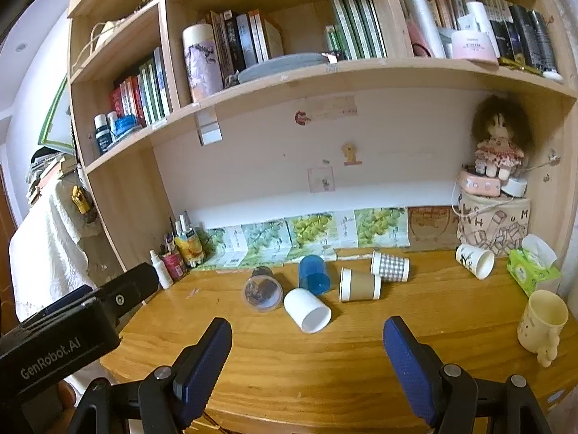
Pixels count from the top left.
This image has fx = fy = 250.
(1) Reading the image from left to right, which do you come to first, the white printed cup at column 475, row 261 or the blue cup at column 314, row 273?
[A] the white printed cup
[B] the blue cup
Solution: B
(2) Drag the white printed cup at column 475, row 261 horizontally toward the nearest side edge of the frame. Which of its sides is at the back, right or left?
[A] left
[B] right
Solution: A
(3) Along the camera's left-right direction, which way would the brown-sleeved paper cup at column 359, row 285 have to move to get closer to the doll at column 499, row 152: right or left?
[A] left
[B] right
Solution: B
